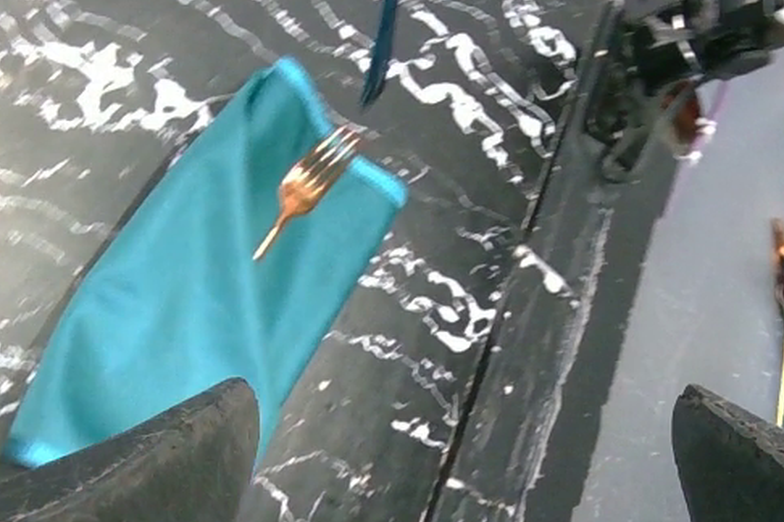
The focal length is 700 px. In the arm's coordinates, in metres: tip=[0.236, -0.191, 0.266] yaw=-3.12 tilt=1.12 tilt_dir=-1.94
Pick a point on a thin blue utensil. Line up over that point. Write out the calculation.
Thin blue utensil: pixel (373, 86)
Spot straight below the gripper: (150, 387)
Gap right in the picture ≈ 0.124 m
Gap up in the picture ≈ 0.191 m
Picture right, in the arm's axes = (cos(yaw), sin(yaw)) = (cos(-3.12), sin(-3.12)) = (-1.000, -0.022)
Picture up, in the arm's axes = (-sin(yaw), cos(yaw)) = (0.022, -1.000)
Move = gap right · picture right + gap up · picture up = 0.124 · (-1.000, -0.022) + 0.191 · (0.022, -1.000) = (-0.120, -0.194) m
New position = tip + move = (0.236, -0.191) + (-0.120, -0.194) = (0.116, -0.385) m
Distance to move = √((-0.120)² + (-0.194)²) = 0.228 m
Lined up already (within 0.02 m)? 0.228 ≥ 0.02, so no
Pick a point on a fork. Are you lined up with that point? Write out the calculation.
Fork: pixel (321, 166)
Spot straight below the gripper: (150, 387)
Gap right in the picture ≈ 0.084 m
Gap up in the picture ≈ 0.127 m
Picture right, in the arm's axes = (cos(yaw), sin(yaw)) = (cos(-3.12), sin(-3.12)) = (-1.000, -0.022)
Picture up, in the arm's axes = (-sin(yaw), cos(yaw)) = (0.022, -1.000)
Move = gap right · picture right + gap up · picture up = 0.084 · (-1.000, -0.022) + 0.127 · (0.022, -1.000) = (-0.081, -0.129) m
New position = tip + move = (0.236, -0.191) + (-0.081, -0.129) = (0.155, -0.320) m
Distance to move = √((-0.081)² + (-0.129)²) = 0.152 m
Lined up (within 0.02 m)? 0.152 ≥ 0.02, so no
